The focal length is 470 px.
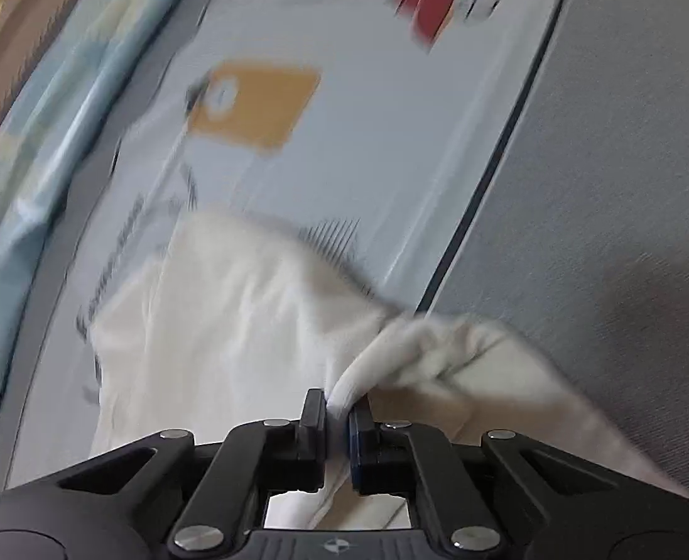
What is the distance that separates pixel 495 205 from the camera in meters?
0.19

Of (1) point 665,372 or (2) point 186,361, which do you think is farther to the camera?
(2) point 186,361

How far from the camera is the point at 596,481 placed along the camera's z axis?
0.07m

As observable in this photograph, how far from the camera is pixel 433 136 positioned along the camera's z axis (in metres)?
0.22

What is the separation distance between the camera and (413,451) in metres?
0.09

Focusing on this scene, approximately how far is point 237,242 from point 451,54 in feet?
0.48

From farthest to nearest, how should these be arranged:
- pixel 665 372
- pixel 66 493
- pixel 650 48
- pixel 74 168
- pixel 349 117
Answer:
pixel 74 168 > pixel 349 117 > pixel 650 48 > pixel 665 372 > pixel 66 493

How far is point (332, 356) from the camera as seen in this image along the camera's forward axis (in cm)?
16.4

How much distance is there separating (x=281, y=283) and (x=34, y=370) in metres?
0.35

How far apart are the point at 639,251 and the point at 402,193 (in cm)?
10.9

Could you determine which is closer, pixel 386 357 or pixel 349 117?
pixel 386 357

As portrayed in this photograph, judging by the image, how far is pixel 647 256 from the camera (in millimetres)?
150

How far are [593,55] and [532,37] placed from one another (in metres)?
0.03

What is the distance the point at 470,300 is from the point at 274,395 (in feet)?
0.28

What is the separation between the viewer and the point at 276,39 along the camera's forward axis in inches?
12.10

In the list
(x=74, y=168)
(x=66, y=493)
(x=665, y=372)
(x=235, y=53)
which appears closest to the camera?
(x=66, y=493)

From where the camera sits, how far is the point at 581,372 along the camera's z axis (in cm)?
15.2

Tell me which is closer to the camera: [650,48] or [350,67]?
[650,48]

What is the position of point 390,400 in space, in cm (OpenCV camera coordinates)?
(1.4, 3.7, 14.1)

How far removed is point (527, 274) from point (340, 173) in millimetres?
112

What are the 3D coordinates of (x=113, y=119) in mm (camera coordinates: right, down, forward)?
(-234, -165, 420)

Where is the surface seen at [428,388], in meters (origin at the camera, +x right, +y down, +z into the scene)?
(0.026, 0.034, 0.144)

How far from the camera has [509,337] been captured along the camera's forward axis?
156mm
